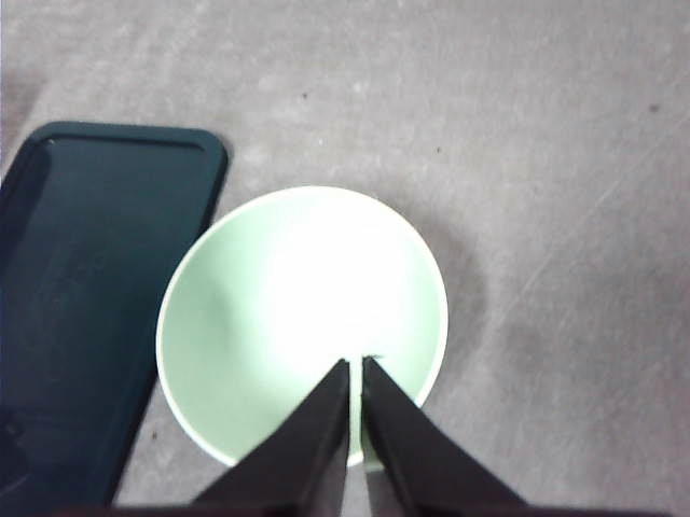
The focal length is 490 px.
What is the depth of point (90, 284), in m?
0.308
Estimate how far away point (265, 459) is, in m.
0.078
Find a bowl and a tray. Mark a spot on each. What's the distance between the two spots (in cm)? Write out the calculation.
Bowl: at (290, 313), depth ≈ 28.6 cm
Tray: at (85, 292), depth ≈ 30.6 cm
Offset in the image plane ≈ 13.1 cm
Depth offset = 30.6 - 28.6 = 2.0 cm
Straight-line distance = √(offset in the image plane² + depth offset²) = √(13.1² + 2.0²) = 13.3 cm
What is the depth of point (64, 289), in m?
0.309
